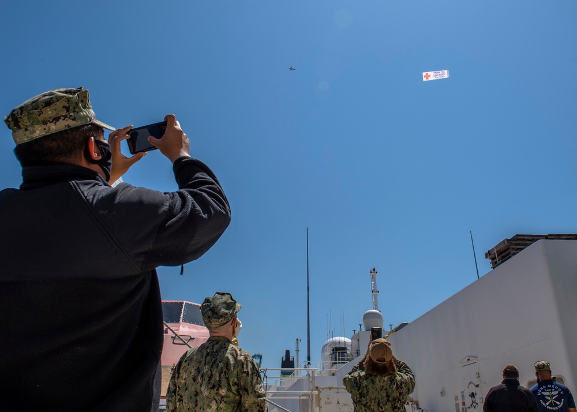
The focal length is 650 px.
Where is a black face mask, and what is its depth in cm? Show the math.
Location: (103, 157)
Edge pixels: (94, 139), (109, 179)
Size in pixels = √((109 - 94)² + (179 - 139)²) = 43 px
Actual size ≈ 10.6 cm
Distance from the camera = focal length × actual size / size in pixels = 650 × 10.6 / 43 = 160.2 cm
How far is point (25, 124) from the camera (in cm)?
153.6
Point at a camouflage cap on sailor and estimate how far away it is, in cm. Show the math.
Location: (51, 115)
Edge pixels: (6, 124), (90, 105)
Size in pixels = √((90 - 6)² + (124 - 105)²) = 86 px
Actual size ≈ 20.3 cm
Distance from the camera = focal length × actual size / size in pixels = 650 × 20.3 / 86 = 153.4 cm
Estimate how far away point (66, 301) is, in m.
1.39
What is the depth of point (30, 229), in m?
1.40
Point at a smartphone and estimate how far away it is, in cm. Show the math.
Location: (143, 137)
Edge pixels: (128, 148), (165, 123)
Size in pixels = √((165 - 128)² + (148 - 123)²) = 45 px
Actual size ≈ 12.4 cm
Distance from the camera = focal length × actual size / size in pixels = 650 × 12.4 / 45 = 179.1 cm
